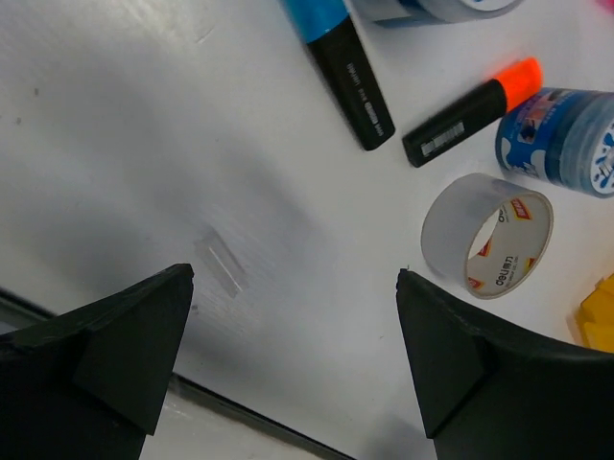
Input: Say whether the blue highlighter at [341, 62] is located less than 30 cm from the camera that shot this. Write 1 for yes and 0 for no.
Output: 1
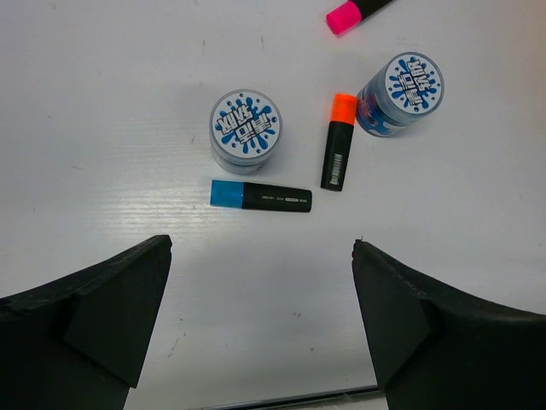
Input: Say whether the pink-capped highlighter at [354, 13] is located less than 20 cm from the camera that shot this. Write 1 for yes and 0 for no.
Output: 0
